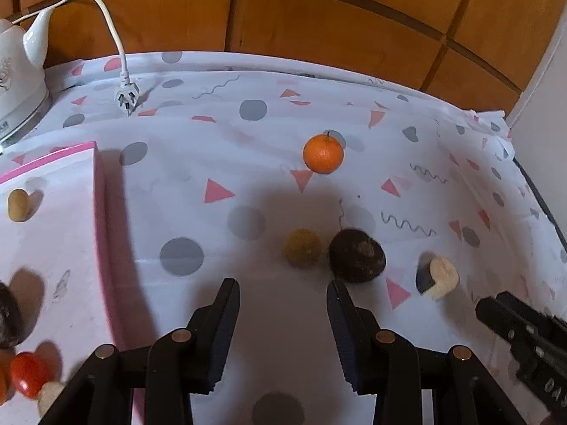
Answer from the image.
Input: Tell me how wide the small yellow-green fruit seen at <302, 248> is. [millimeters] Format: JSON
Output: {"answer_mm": 27}
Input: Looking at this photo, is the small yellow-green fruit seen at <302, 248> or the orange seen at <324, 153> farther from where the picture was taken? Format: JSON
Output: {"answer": "orange"}
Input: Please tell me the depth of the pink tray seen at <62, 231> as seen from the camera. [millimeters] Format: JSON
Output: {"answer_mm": 153}
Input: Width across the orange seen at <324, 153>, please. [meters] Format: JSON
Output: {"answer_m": 0.040}
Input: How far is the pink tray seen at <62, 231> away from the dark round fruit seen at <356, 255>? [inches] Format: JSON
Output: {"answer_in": 8.9}
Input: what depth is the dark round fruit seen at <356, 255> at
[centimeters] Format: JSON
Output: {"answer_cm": 18.2}
